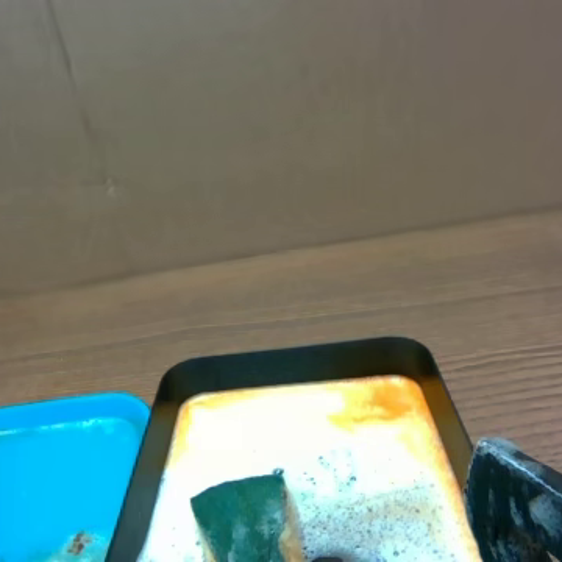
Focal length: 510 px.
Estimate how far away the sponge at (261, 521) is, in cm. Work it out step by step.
Physical span: about 5.0 cm
Opposite edges: (201, 530), (295, 516)
Span in pixels = sqrt((295 - 201)^2 + (530 - 516)^2) = 95 px
Depth = focal length * physical span / span in pixels = 510 * 5.0 / 95 = 26.8 cm
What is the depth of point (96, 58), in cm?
53.5
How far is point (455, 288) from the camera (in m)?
0.48
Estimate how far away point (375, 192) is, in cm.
59.5
